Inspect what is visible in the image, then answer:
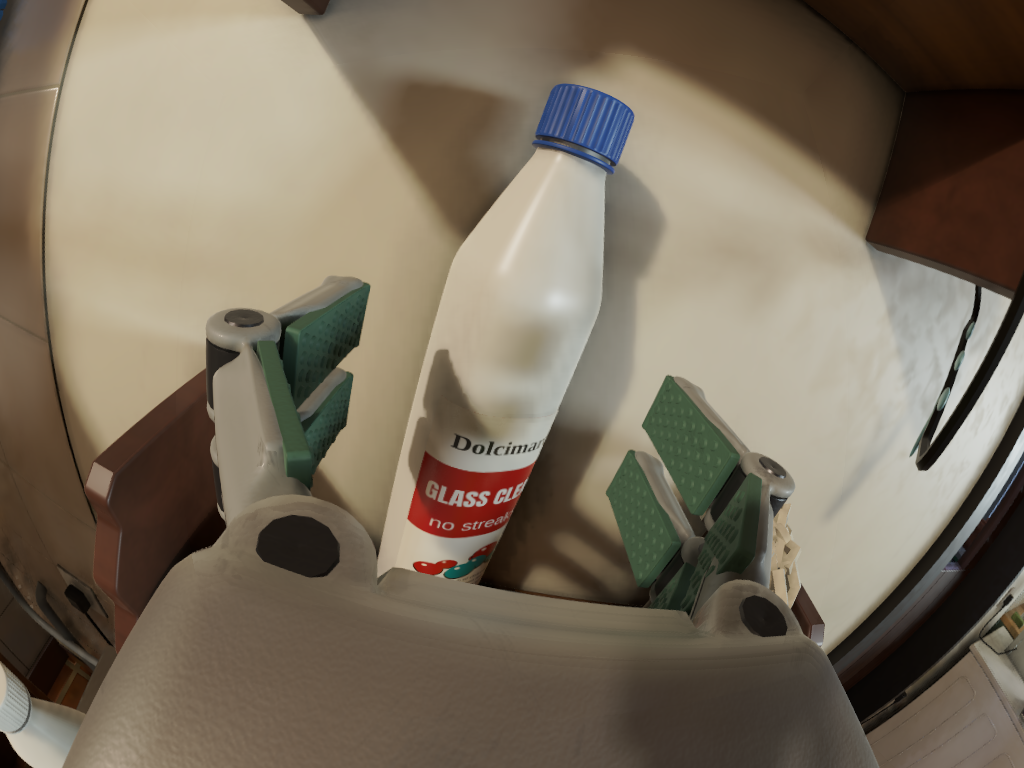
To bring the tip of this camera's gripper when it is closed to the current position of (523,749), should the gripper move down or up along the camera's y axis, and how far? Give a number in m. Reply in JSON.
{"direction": "down", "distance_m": 0.018}

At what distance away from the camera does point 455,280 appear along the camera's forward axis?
15.3 cm

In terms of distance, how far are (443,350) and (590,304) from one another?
0.057 m

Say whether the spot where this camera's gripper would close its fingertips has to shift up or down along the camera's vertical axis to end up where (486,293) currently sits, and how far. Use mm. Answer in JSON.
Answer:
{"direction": "up", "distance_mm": 39}

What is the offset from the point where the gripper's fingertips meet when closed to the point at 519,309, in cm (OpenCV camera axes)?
(0.6, -3.3, 1.2)

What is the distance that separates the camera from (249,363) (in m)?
0.061

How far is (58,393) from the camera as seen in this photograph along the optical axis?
0.720ft

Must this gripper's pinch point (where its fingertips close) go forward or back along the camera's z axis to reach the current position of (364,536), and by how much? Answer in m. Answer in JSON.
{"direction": "back", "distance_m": 0.089}

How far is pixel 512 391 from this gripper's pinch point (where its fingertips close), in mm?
28

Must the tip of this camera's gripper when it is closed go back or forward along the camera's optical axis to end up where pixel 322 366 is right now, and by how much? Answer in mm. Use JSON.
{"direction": "back", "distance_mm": 33}

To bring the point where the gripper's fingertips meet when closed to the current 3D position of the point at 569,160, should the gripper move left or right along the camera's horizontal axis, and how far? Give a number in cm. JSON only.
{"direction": "right", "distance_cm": 2.3}

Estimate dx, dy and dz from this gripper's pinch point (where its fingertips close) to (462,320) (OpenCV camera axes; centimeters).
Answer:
(-1.4, -3.1, 2.0)

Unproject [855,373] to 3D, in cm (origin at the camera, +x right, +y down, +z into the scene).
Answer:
(23.3, -0.7, 22.5)

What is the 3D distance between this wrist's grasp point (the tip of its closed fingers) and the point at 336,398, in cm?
5.0

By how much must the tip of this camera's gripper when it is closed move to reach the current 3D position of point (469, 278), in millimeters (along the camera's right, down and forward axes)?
(-12, -45, 16)

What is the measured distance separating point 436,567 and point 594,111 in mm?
207

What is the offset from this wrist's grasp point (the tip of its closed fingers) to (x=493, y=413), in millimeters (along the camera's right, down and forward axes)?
(-4, 3, 30)

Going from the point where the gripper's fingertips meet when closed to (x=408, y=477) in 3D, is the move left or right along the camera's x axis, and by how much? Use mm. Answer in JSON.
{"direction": "left", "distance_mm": 43}

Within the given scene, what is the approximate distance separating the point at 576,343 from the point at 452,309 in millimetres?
48

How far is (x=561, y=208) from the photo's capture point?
0.137 meters
